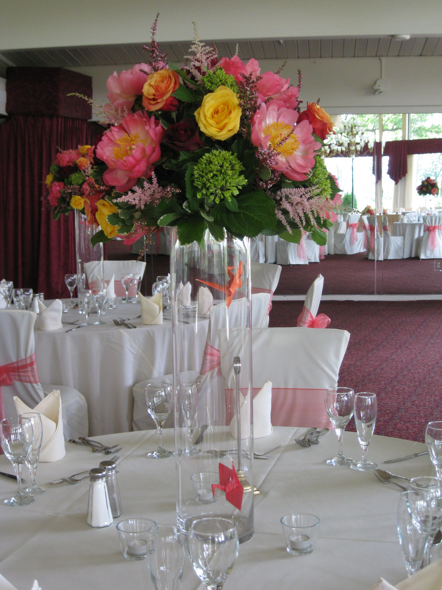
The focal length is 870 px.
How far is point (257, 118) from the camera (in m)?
1.52
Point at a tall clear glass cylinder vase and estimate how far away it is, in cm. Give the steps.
Pixel: (213, 381)
Edge pixels: (208, 232), (241, 541)
Apparent size = √((241 − 208)² + (541 − 232)²) = 311 px
True size ≈ 55.7 cm
Depth = focal length × true size / apparent size = 870 × 55.7 / 311 = 155.8 cm
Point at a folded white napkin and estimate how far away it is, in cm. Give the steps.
Pixel: (48, 425)
Edge pixels: (42, 399), (58, 460)
Apparent size = √((58 − 42)² + (460 − 399)²) = 63 px
True size ≈ 13.9 cm
Depth = focal length × true size / apparent size = 870 × 13.9 / 63 = 192.0 cm
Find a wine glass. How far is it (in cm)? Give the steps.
Pixel: (413, 527)
Edge pixels: (411, 574), (415, 489)
Apparent size = √((415 − 411)² + (574 − 489)²) = 85 px
True size ≈ 13.7 cm
Depth = focal length × true size / apparent size = 870 × 13.7 / 85 = 140.2 cm
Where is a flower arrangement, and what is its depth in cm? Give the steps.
Pixel: (206, 154)
Edge pixels: (62, 152), (322, 157)
Apparent size = √((322 − 62)² + (157 − 152)²) = 260 px
True size ≈ 46.2 cm
Depth = focal length × true size / apparent size = 870 × 46.2 / 260 = 154.6 cm
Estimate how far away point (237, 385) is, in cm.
157.0
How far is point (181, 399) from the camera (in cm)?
157.9
